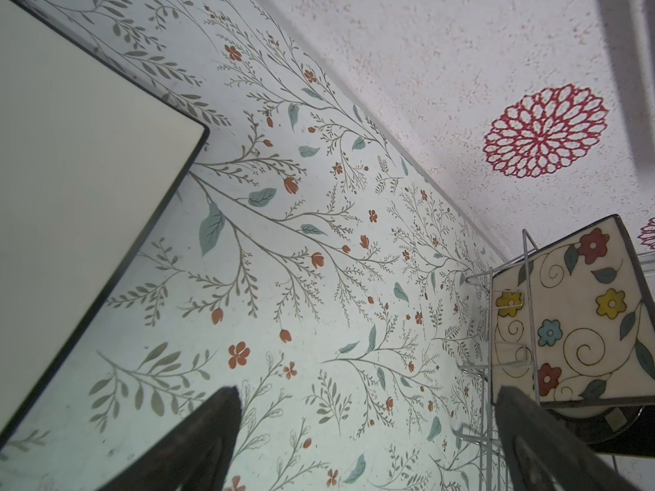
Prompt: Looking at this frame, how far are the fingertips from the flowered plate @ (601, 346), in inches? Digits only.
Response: 13.4

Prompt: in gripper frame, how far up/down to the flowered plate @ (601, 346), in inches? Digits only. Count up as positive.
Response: -5.7

